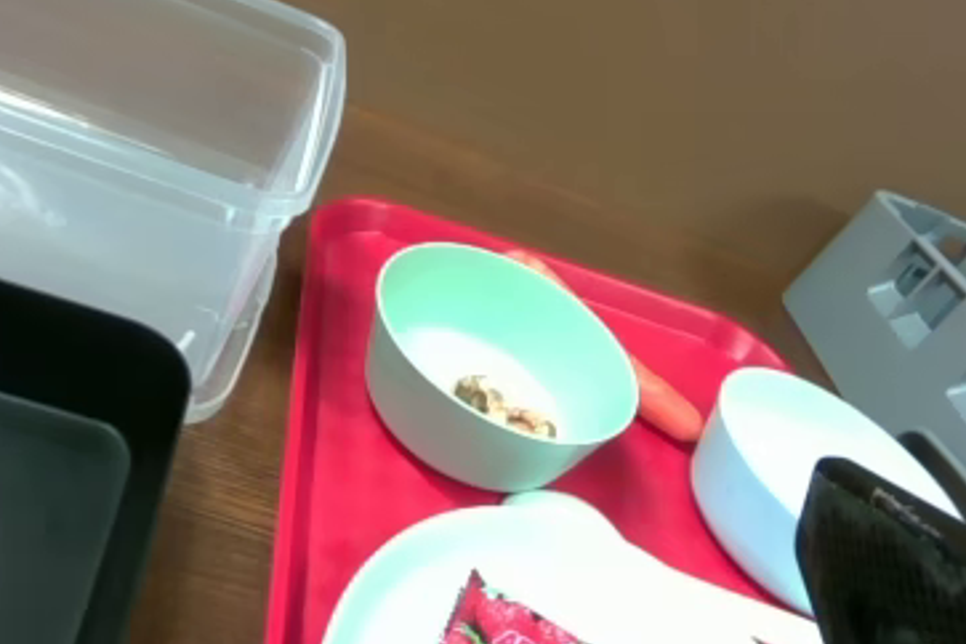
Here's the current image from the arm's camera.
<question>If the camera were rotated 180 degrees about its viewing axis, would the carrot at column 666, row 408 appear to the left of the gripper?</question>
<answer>Yes.</answer>
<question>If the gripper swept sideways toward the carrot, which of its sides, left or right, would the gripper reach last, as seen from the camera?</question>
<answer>Right.</answer>
